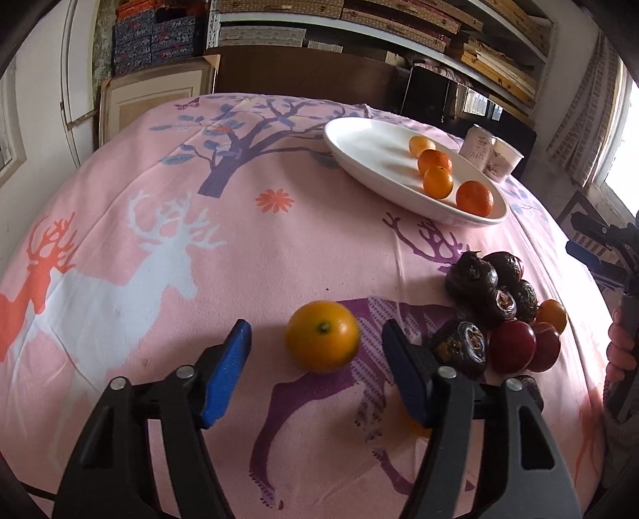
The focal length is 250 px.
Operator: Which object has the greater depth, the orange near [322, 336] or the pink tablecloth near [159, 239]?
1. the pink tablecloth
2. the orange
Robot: 1
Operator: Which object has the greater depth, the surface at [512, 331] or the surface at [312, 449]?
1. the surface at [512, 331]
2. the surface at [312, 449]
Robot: 1
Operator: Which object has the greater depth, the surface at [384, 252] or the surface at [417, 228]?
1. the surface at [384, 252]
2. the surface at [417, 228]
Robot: 2
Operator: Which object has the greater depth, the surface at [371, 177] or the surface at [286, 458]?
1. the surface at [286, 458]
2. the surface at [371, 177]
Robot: 2
